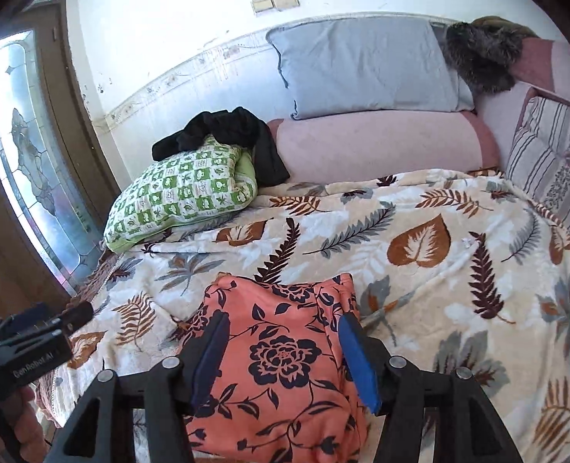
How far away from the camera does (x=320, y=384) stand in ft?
0.62

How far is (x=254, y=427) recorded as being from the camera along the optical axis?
162 millimetres

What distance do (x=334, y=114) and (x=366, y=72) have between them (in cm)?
18.4

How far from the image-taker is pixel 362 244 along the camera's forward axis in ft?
1.43

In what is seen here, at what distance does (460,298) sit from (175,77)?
46.84 inches

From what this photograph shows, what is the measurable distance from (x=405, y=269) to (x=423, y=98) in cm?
59.2

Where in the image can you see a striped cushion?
(548, 154)

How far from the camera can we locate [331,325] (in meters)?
0.26

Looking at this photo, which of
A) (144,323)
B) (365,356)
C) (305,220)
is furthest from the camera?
(305,220)

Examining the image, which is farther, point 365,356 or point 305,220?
point 305,220

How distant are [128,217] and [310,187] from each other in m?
0.53

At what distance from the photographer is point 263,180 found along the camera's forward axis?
2.175ft

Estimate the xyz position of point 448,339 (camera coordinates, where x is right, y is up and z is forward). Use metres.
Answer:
(0.213, -0.134, 0.229)

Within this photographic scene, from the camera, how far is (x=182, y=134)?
0.64m

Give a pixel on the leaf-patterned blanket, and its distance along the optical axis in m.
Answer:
(451, 274), 0.315 m

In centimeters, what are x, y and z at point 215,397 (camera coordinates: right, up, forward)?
(-7.2, -17.1, 19.4)

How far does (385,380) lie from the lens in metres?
0.07

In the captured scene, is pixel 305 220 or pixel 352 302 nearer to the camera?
pixel 352 302

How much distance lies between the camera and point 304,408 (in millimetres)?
175
